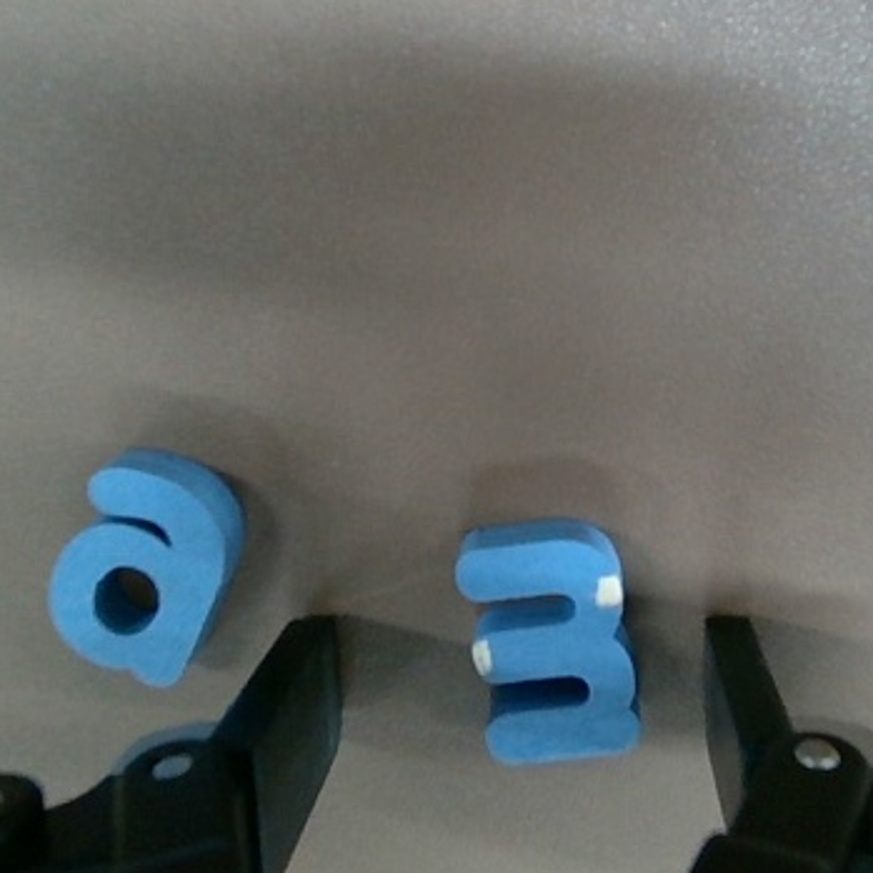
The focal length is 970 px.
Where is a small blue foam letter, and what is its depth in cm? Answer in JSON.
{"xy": [551, 654], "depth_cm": 14.3}
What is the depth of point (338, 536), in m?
0.147
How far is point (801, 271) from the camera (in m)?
0.137
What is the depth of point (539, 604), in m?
0.146
